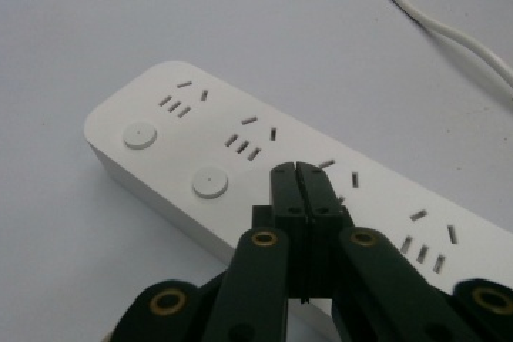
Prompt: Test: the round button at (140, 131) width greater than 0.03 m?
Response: nope

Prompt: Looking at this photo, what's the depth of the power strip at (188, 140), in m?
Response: Approximately 0.140 m.

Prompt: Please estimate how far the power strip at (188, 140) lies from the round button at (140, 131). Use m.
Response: About 0.022 m apart.

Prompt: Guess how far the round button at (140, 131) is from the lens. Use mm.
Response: That's 140 mm.

